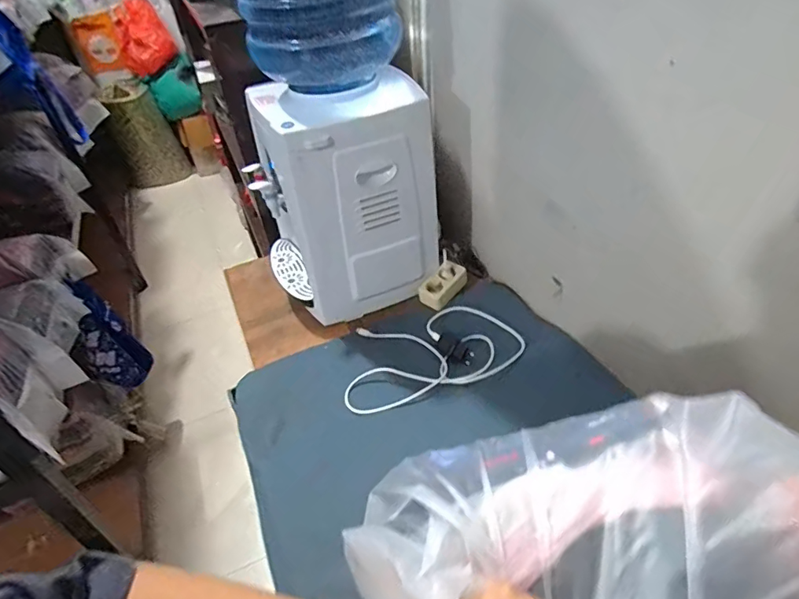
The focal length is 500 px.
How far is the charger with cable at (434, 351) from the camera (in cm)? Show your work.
Opposite edges: (345, 388), (525, 343)
Real span ≈ 34.5 cm
Span in the image = √((525 - 345)² + (388 - 343)²) = 186 px
Depth = focal length · real span / span in the image = 500 · 34.5 / 186 = 92.7 cm
